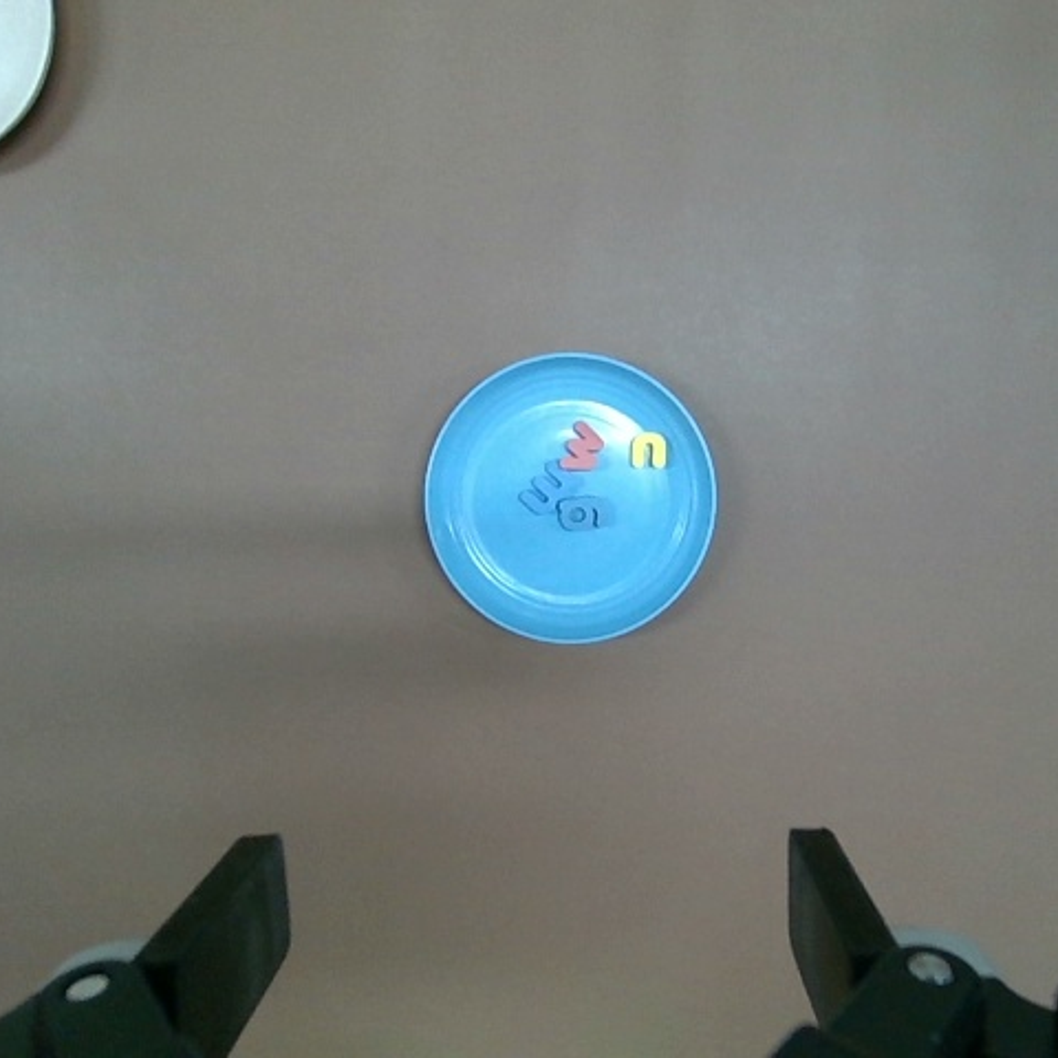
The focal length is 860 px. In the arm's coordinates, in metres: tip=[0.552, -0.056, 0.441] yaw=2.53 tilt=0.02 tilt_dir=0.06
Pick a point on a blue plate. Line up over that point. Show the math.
Blue plate: at (569, 483)
Where the gripper would land: (585, 535)
Error right in the image ≈ -0.010 m
Error up in the image ≈ 0.037 m
Image right, in the arm's axes = (cos(yaw), sin(yaw)) = (cos(2.53), sin(2.53)) = (-0.819, 0.574)
Image up, in the arm's axes = (-sin(yaw), cos(yaw)) = (-0.574, -0.819)
Move = error right × image right + error up × image up = -0.010 × (-0.819, 0.574) + 0.037 × (-0.574, -0.819) = (-0.013, -0.036) m
New position = tip + move = (0.552, -0.056) + (-0.013, -0.036) = (0.539, -0.092) m
Length of the move = √((-0.013)² + (-0.036)²) = 0.038 m
Lined up before the move (within 0.02 m)? 0.038 ≥ 0.02, so no
